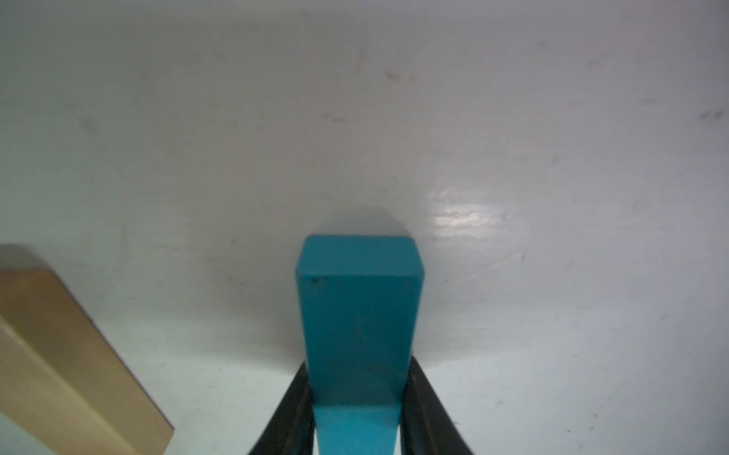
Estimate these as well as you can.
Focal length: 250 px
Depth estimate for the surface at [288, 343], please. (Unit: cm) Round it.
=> The camera is 9cm from the surface at [288, 343].
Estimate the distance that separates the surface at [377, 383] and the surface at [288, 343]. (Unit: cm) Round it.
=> Best guess: 3cm.
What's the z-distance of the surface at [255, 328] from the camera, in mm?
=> It's about 84mm away.
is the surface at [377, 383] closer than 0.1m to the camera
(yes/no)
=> yes
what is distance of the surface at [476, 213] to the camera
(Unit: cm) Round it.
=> Approximately 6cm.
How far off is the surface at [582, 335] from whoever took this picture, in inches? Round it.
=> It's about 3in away.
